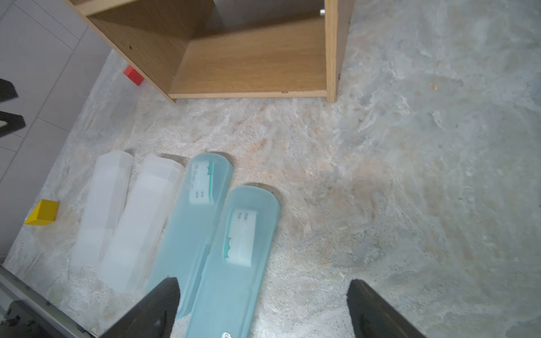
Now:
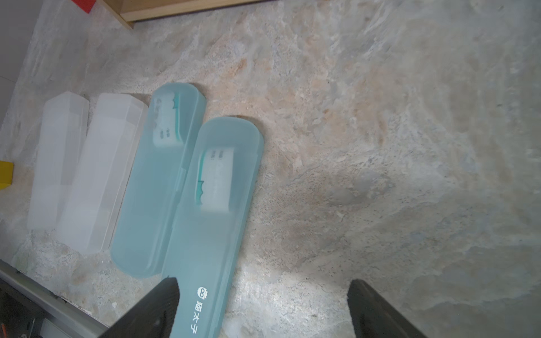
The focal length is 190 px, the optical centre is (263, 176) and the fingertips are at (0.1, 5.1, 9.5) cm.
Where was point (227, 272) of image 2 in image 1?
[248, 319]
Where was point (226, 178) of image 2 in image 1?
[250, 237]
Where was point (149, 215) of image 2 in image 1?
[181, 262]
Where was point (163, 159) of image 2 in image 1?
[197, 215]
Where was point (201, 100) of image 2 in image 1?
[230, 169]
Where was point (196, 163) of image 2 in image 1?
[225, 222]
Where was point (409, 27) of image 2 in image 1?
[391, 131]
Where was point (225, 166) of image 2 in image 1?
[249, 226]
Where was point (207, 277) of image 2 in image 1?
[230, 322]
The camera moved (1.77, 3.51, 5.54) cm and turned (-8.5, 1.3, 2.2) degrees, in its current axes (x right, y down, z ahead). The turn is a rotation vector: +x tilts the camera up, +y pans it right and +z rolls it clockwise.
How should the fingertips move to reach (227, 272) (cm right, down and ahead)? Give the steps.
In image 1: (248, 319)
Lens distortion: small
Without the rotation = (248, 319) rotated by (8.5, -1.3, -2.2) degrees = (250, 280)
Disparity in x = 250 - 227 = 23 px
Pixels from centre = 250 - 263 = -13 px
Depth = (focal length * move right - pixels from centre * move ahead) / disparity = (190 * 1.77 - (-13) * 5.54) / 23 = (336.3 - (-72.02)) / 23 = 408.32 / 23 = 17.8 cm
Right of the camera ≈ -3.4 cm
Down from the camera ≈ 8.3 cm
From the fingertips = (right, down, depth) - fingertips = (-3.4, 8.3, 17.8) - (0.1, 5.1, 9.5) = (-3.5, 3.2, 8.3) cm
Between the fingers? no
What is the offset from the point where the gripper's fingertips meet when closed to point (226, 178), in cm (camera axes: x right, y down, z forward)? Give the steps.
In image 1: (250, 237)
Lens distortion: small, but non-square pixels can throw off triangulation
Estimated depth ≈ 19.8 cm
Right of the camera = (x - centre x) * depth / focal length = (226 - 263) * 19.8 / 190 = -3.9 cm
Down from the camera = (y - centre y) * depth / focal length = (178 - 176) * 19.8 / 190 = 0.2 cm
From the fingertips = (right, down, depth) - fingertips = (-3.9, 0.2, 19.8) - (0.1, 5.1, 9.5) = (-4.0, -4.9, 10.3) cm
Between the fingers? no
